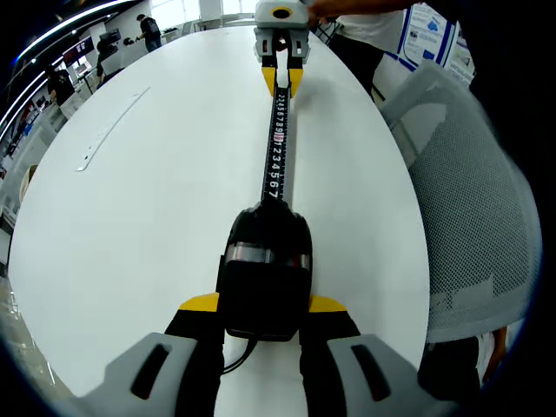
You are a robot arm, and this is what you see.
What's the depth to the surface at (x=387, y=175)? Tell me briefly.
About 0.216 m from the camera.
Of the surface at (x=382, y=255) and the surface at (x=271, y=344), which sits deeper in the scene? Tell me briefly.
The surface at (x=382, y=255) is the farther one.
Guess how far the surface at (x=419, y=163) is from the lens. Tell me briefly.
Roughly 0.304 m.
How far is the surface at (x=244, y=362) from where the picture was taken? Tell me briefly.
0.120 m.
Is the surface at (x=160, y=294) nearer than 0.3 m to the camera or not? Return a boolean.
true
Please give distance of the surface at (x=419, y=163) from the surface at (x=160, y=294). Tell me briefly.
~0.512 m
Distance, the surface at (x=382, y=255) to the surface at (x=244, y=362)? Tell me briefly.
Roughly 0.174 m.
